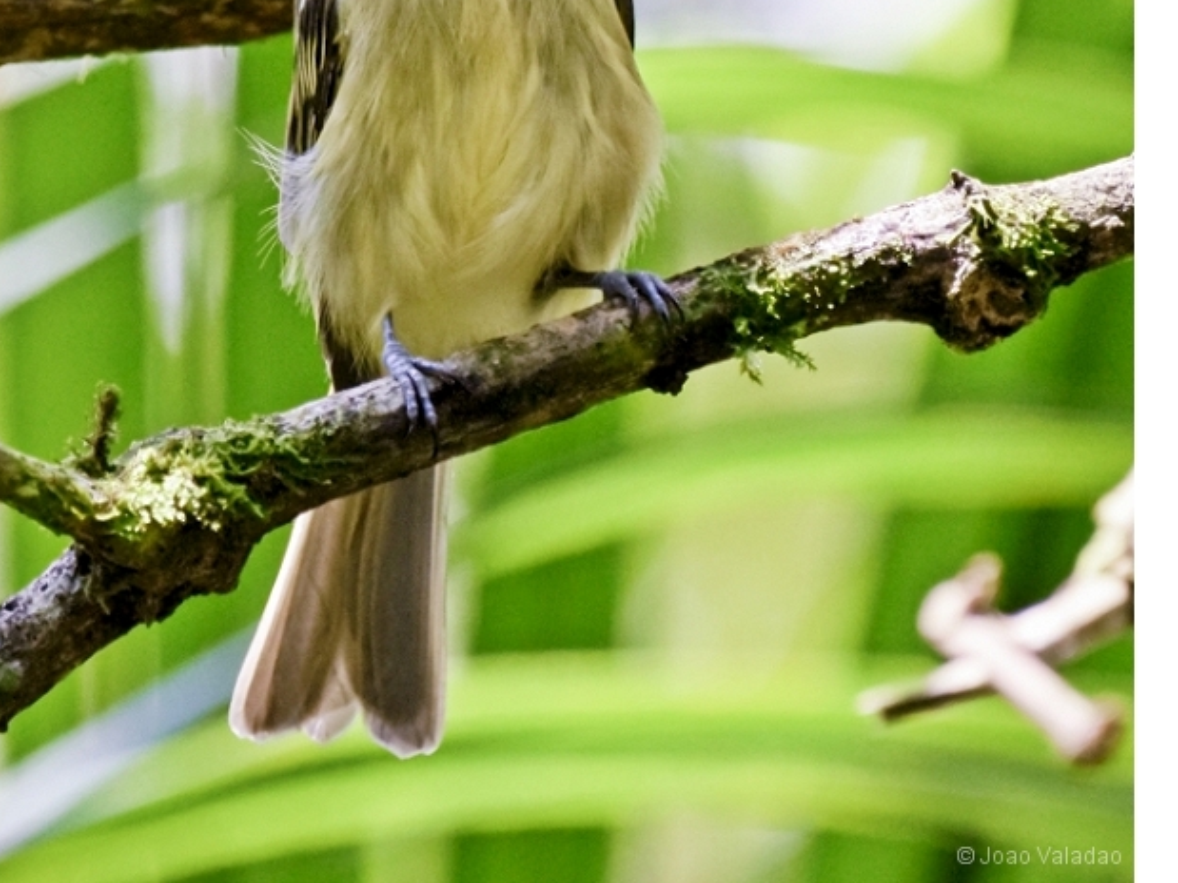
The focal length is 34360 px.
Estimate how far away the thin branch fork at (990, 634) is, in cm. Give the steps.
Edges: (1101, 496), (1101, 761)
Actual span ≈ 2.6 cm
Span in the image = 761 - 496 = 265 px
Depth = focal length * actual span / span in the image = 34360 * 2.6 / 265 = 337.1 cm
